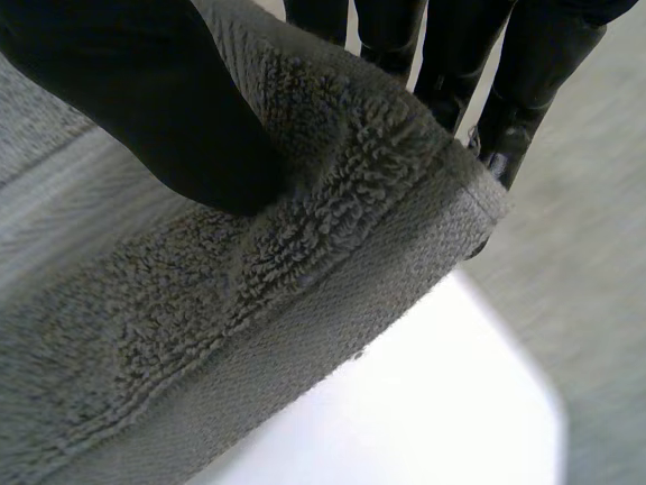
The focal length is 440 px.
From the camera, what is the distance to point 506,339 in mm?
613

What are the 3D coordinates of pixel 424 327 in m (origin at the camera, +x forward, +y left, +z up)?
(0.529, -0.122, -0.102)

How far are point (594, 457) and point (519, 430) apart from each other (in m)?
0.172

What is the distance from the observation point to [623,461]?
0.585m

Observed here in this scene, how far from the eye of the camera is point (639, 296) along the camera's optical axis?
0.524 metres

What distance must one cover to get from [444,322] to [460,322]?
32mm

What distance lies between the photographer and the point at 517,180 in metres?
0.558

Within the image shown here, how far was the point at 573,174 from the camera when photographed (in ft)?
1.725

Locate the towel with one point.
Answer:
(306, 229)

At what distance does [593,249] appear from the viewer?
1.757 ft

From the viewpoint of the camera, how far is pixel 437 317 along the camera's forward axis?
0.552m

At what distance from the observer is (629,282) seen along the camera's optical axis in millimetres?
526

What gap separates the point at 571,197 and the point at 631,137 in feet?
0.287

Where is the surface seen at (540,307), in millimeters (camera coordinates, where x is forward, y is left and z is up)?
(586, -290, -86)

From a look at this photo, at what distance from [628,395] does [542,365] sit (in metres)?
0.105
